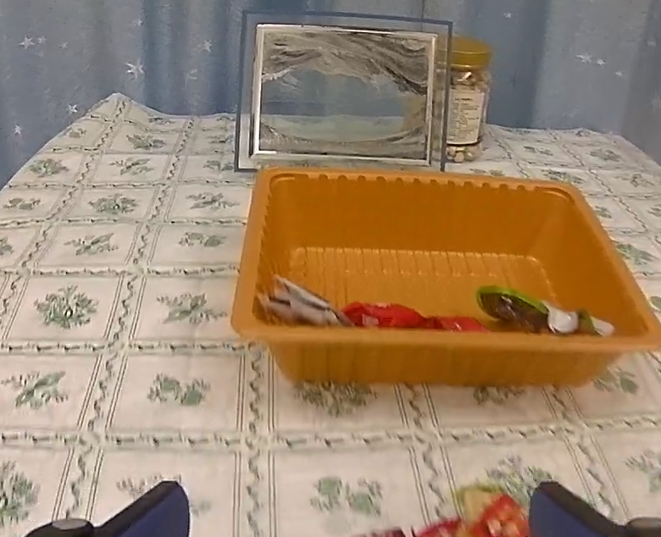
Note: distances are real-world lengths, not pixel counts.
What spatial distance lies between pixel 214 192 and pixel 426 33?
27.4 centimetres

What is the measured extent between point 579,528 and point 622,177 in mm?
724

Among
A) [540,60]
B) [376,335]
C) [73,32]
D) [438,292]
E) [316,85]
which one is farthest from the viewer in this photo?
[540,60]

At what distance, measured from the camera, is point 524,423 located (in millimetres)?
377

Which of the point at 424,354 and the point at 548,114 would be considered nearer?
the point at 424,354

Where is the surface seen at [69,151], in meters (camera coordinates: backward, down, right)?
(-0.695, -0.144, -0.308)

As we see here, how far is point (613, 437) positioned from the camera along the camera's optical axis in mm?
366

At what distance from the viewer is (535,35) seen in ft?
2.836

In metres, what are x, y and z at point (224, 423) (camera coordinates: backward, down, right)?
(-0.367, 0.092, -0.064)

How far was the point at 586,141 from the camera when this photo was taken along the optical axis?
33.03 inches

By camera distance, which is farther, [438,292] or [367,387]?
[438,292]

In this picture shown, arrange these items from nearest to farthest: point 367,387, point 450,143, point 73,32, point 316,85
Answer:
point 367,387 → point 316,85 → point 450,143 → point 73,32

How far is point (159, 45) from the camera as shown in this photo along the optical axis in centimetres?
81.4

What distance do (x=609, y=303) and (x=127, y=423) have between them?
0.333 metres

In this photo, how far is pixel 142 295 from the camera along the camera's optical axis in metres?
0.467

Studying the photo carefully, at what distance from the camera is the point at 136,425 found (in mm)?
359

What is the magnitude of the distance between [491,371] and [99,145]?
54.4cm

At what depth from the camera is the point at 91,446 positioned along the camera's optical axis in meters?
0.342

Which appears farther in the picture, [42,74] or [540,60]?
[540,60]

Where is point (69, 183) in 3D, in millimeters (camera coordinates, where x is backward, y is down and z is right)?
(-629, -95, -277)

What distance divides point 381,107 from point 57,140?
1.302 ft

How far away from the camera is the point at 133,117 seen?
787 mm

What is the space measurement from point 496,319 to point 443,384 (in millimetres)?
79
